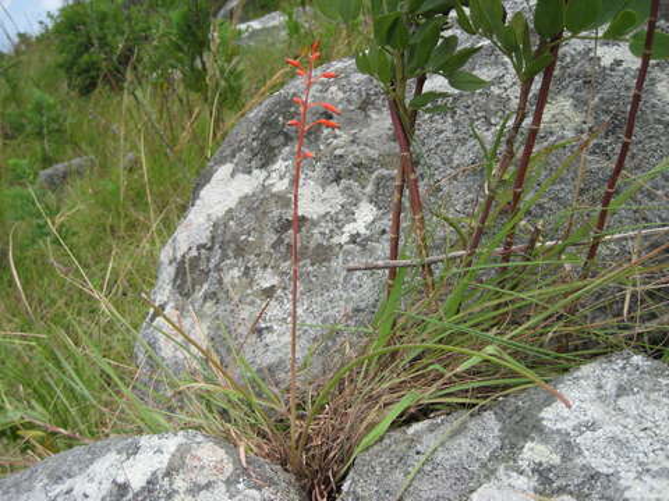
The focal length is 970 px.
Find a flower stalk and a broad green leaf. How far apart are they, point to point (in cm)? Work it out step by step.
Flower stalk: at (294, 242), depth: about 88.0 cm
Broad green leaf: at (385, 422), depth: about 90.4 cm
Gap across the image: about 18.6 cm
Depth gap = 90.4 - 88.0 = 2.4 cm
Total distance = sqrt(gap across the image^2 + depth gap^2) = sqrt(18.6^2 + 2.4^2) = 18.8 cm
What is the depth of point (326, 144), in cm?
119.1
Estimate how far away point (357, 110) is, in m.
1.211
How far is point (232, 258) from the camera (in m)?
1.174
